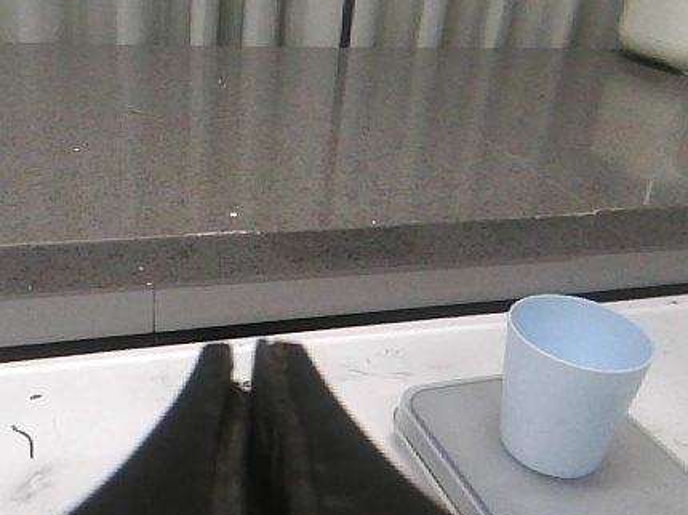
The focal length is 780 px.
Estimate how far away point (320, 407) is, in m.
0.099
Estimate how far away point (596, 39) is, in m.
1.344
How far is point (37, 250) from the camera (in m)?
0.548
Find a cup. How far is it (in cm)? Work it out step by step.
Position in the image: (588, 379)
Opposite edges: (567, 476), (583, 299)
Apparent size = √((583 - 567)² + (476 - 299)²) = 178 px
True size ≈ 10.0 cm
Distance = focal length × true size / apparent size = 780 × 10.0 / 178 = 43.8 cm
